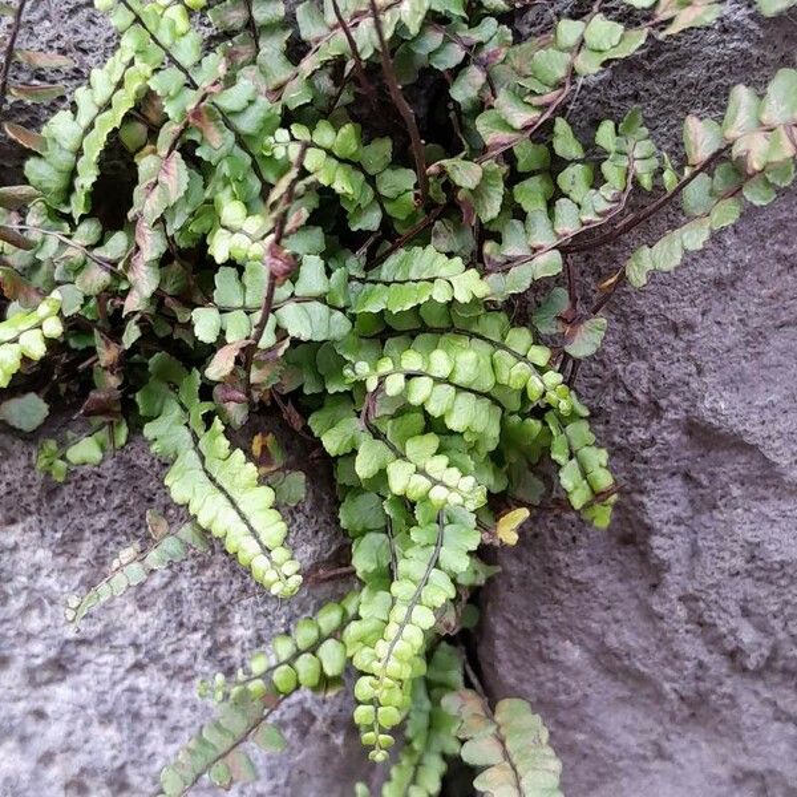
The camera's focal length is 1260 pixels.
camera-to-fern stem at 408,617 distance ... 22.6 centimetres
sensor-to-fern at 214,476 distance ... 23.2 centimetres
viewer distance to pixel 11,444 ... 25.7 centimetres
